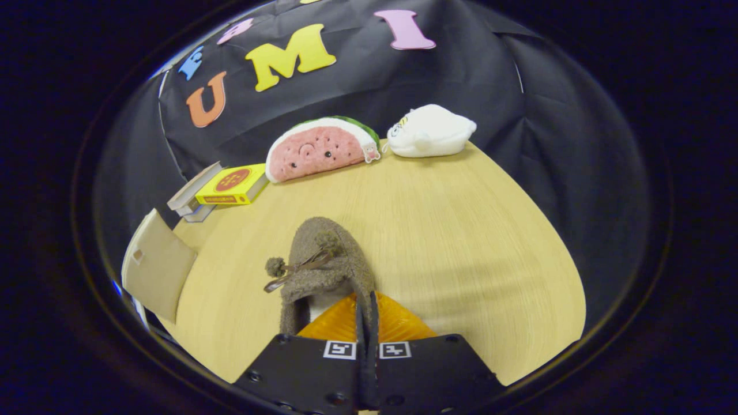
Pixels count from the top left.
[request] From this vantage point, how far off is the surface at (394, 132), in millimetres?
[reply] Estimated at 386 mm.
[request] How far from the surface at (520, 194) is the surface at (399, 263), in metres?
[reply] Roughly 0.225 m in a straight line.
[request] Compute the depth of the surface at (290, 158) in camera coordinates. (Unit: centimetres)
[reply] About 40.0 cm.
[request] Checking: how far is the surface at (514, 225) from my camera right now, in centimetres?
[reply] Roughly 18.7 cm.
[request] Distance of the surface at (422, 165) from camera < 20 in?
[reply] yes
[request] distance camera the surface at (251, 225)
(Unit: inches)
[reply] About 13.3 in from the camera.
